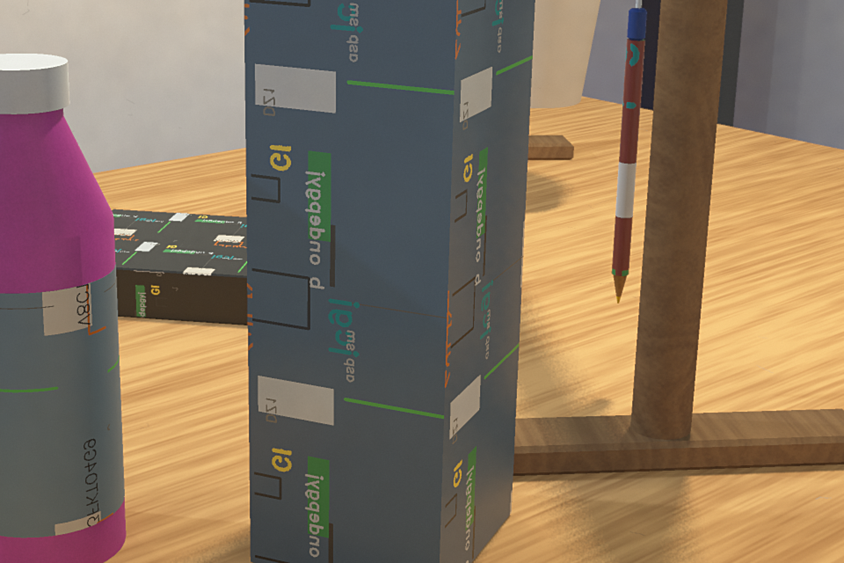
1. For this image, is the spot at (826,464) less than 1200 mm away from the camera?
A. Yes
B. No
A
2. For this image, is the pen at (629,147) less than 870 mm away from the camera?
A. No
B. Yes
B
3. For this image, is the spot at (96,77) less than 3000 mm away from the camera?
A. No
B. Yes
B
